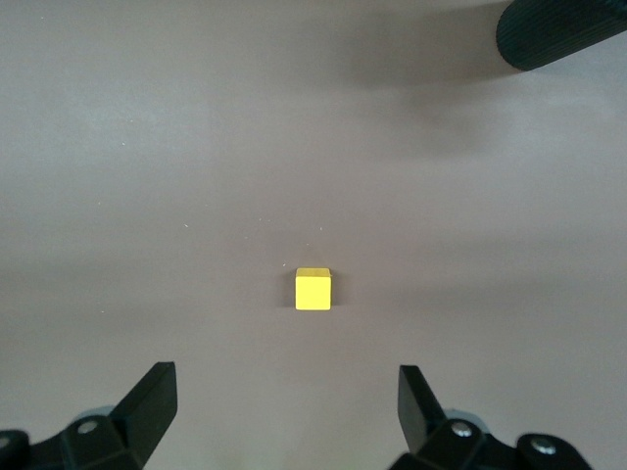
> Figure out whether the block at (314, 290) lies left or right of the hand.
My answer: right.
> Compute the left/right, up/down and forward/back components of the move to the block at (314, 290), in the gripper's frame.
You'd move 1.3 cm right, 5.8 cm down and 36.4 cm forward.
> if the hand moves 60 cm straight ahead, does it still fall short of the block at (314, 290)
No
